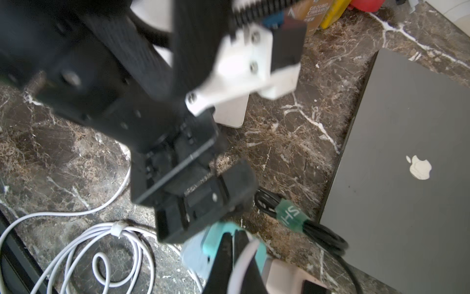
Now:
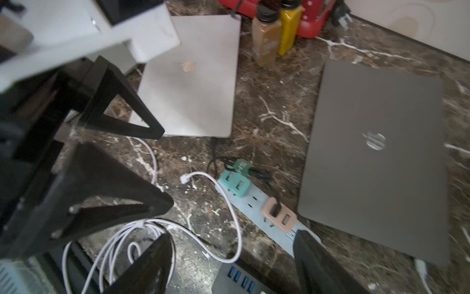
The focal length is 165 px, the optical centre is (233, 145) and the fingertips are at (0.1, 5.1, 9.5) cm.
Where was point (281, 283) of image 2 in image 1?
out of view
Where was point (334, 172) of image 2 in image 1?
[364, 198]
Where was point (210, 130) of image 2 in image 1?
[217, 115]
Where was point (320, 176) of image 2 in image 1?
[347, 201]
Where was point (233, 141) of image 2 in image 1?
[244, 135]
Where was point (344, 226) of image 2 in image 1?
[364, 266]
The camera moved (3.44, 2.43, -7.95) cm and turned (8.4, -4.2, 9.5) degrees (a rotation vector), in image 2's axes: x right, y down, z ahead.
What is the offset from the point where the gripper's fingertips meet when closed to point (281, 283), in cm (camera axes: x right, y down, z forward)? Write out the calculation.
In image 1: out of view, so can't triangulate
Depth ≈ 24.8 cm
Right of the camera ≈ 7.1 cm
Down from the camera ≈ 19.4 cm
From the fingertips = (right, down, depth) - fingertips = (7.1, 19.4, 24.8) - (0.1, 5.1, 9.5) = (7.0, 14.3, 15.3) cm
Would the fingertips close on that exact spot? no
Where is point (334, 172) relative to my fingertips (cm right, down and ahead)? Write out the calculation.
In image 1: (364, 198)
Lens distortion: small
With the camera's turn undone = (364, 198) rotated by (-8.4, 4.2, -9.5) degrees = (403, 204)
Disparity in x = 403 - 334 = 69 px
Pixels from centre = 403 - 233 = 170 px
Depth = (focal length × move right - pixels from centre × move ahead) / disparity = (165 × 3.44 - 170 × (-7.95)) / 69 = (567.6 - (-1351.5)) / 69 = 1919.1 / 69 = 27.8 cm
Right of the camera ≈ 17.0 cm
Down from the camera ≈ 4.2 cm
From the fingertips = (right, down, depth) - fingertips = (17.0, 4.2, 27.8) - (0.1, 5.1, 9.5) = (16.9, -0.9, 18.3) cm
Would the fingertips close on that exact spot? no
